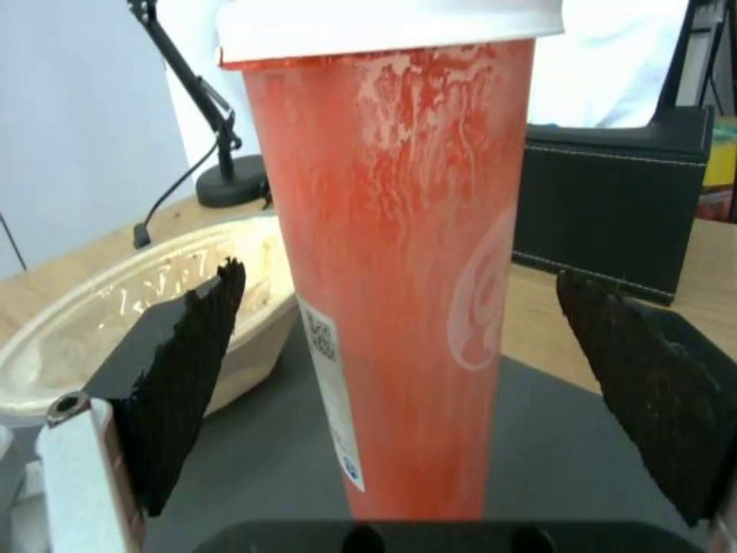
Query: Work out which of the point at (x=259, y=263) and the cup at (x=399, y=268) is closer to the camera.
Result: The cup at (x=399, y=268), by the look of it.
